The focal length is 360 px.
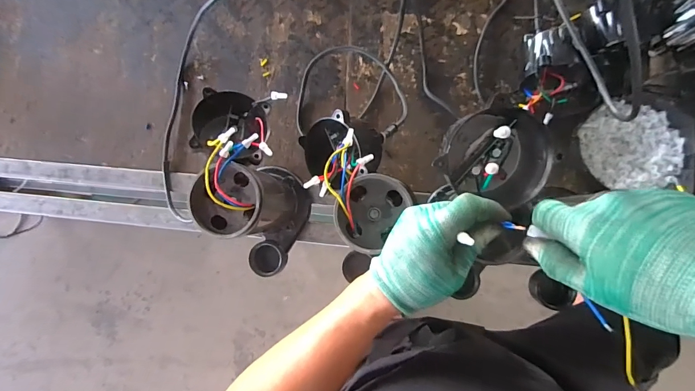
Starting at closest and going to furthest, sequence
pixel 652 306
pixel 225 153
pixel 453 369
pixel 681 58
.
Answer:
pixel 652 306, pixel 453 369, pixel 225 153, pixel 681 58

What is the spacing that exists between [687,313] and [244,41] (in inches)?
26.08

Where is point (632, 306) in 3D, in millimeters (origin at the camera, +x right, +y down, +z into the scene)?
(185, 72, 231)

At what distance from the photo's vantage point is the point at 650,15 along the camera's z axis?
0.49 m

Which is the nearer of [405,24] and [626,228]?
[626,228]

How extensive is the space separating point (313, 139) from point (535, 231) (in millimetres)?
297

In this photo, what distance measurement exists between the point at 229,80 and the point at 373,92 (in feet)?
0.84

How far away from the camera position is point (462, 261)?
31.9 cm

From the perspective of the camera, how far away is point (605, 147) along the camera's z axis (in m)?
0.52

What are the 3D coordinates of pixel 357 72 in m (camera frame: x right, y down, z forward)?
(0.017, -0.208, 0.603)

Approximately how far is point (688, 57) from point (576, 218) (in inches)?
18.02

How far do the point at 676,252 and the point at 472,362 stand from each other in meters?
0.24

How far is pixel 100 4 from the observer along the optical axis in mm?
661

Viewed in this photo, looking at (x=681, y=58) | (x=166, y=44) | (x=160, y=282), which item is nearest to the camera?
(x=681, y=58)

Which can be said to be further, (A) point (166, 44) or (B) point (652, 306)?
(A) point (166, 44)

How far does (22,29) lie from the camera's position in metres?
0.67

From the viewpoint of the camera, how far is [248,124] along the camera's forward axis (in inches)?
19.15

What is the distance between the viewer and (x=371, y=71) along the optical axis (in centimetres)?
60.0

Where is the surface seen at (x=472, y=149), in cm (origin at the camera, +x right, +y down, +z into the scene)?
(13.1, -4.8, 37.3)

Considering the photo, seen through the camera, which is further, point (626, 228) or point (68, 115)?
point (68, 115)

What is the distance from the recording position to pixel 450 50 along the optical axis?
1.930 ft

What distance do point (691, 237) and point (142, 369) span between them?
1.76 metres

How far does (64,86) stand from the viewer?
2.151ft
